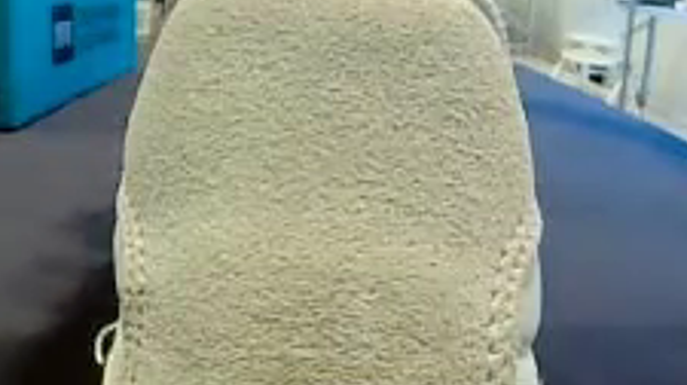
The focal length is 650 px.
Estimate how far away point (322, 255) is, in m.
0.084
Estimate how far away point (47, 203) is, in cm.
33.9
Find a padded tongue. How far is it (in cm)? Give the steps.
Pixel: (328, 218)
Edges: (118, 247), (535, 281)
Size in pixels = √((535 - 118)² + (281 - 247)²) = 418 px
Actual size ≈ 6.0 cm
Distance from the camera = focal length × actual size / size in pixels = 650 × 6.0 / 418 = 9.3 cm
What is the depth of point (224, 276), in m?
0.085
